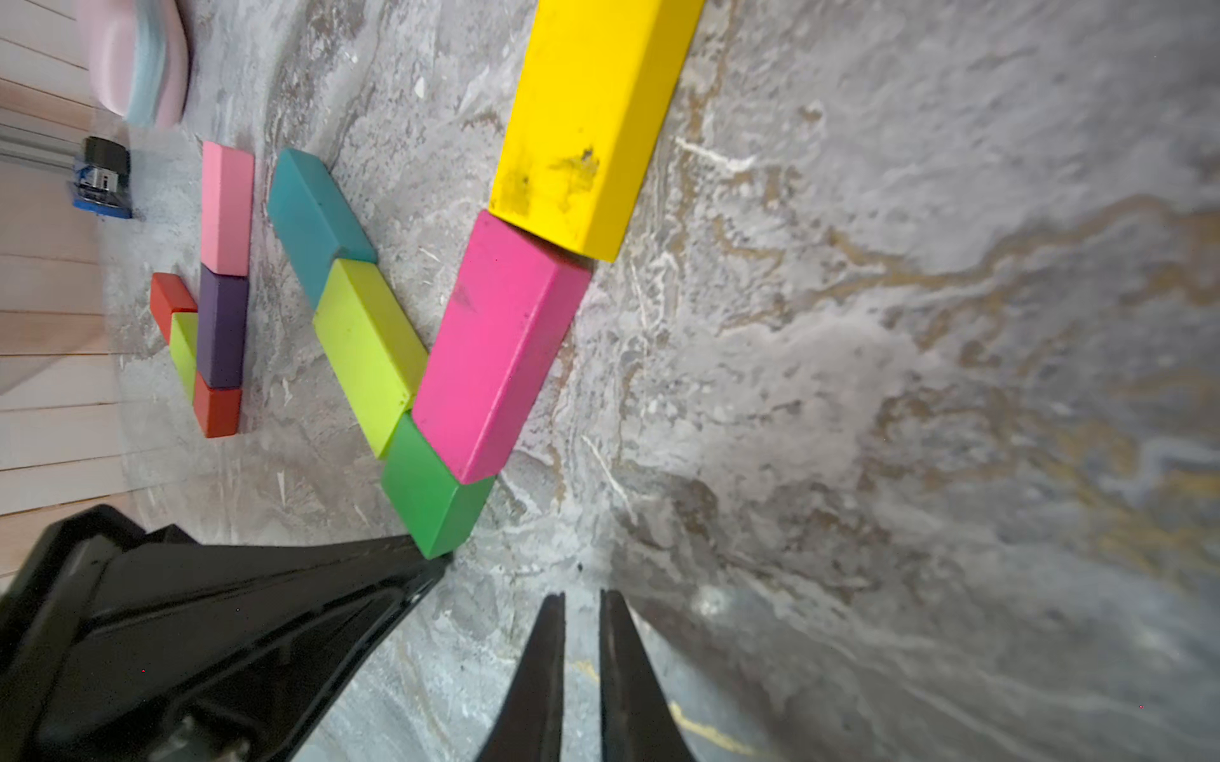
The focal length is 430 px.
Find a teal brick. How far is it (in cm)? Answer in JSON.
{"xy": [318, 218], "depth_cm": 15.3}
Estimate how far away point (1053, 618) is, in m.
0.061
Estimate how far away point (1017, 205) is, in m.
0.060
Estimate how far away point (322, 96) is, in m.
0.177
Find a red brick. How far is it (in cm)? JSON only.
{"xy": [170, 300], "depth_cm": 29.3}
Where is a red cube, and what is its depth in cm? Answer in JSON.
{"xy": [216, 413], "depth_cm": 25.2}
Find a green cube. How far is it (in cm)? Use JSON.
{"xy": [433, 489], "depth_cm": 12.2}
